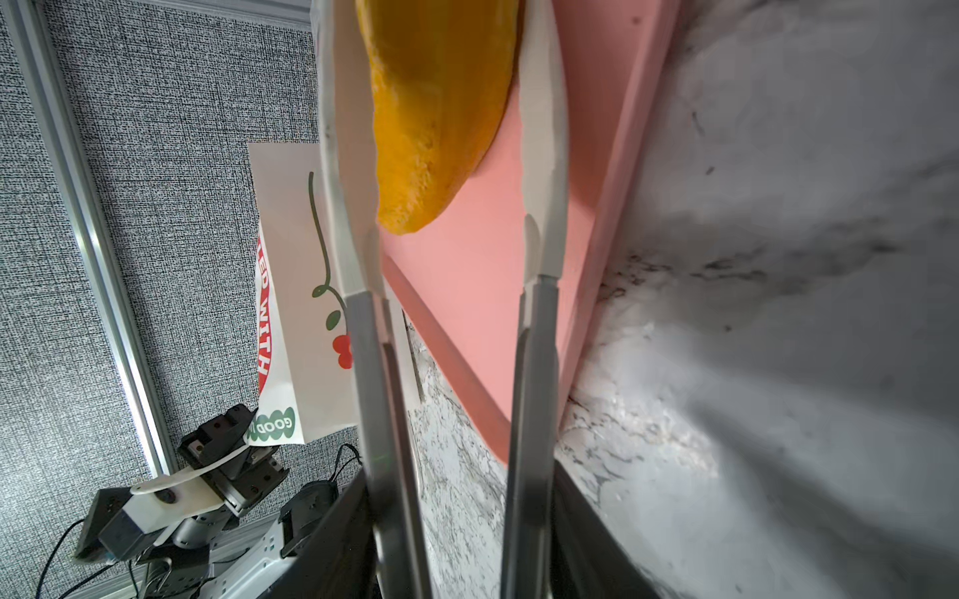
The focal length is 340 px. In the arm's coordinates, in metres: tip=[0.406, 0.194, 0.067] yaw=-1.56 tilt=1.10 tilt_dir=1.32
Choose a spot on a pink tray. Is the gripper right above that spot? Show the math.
Pink tray: at (451, 267)
Going straight down, the gripper lands at: (599, 420)
Offset right in the picture ≈ -0.115 m
Offset up in the picture ≈ 0.034 m
Picture right, in the arm's axes = (cos(yaw), sin(yaw)) = (cos(-1.56), sin(-1.56)) = (0.011, -1.000)
Picture up, in the arm's axes = (-sin(yaw), cos(yaw)) = (1.000, 0.011)
Move = offset right × picture right + offset up × picture up = -0.115 × (0.011, -1.000) + 0.034 × (1.000, 0.011) = (0.033, 0.115) m
New position = tip + move = (0.406, 0.194) + (0.033, 0.115) = (0.439, 0.309) m
Distance to move = √(0.033² + 0.115²) = 0.120 m
Lined up (within 0.02 m)? 0.120 ≥ 0.02, so no
